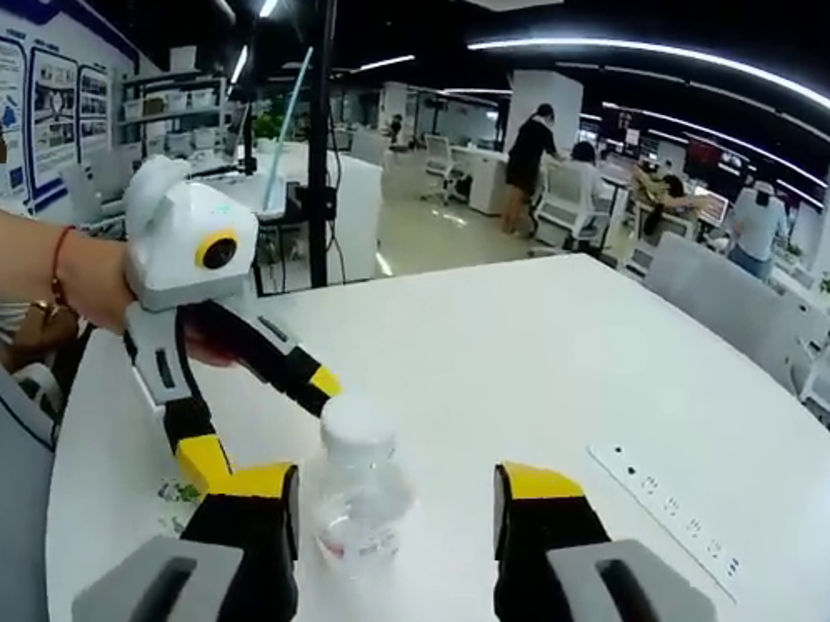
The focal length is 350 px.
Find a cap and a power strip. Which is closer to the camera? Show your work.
Cap: at (357, 427), depth ≈ 13.3 cm
Power strip: at (660, 502), depth ≈ 24.9 cm
Comparison: 13.3 < 24.9
Answer: cap
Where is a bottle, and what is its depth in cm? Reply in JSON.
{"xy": [360, 491], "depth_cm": 14.2}
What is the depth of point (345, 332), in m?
0.495
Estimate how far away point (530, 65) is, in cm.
440.0
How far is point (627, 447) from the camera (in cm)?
32.2
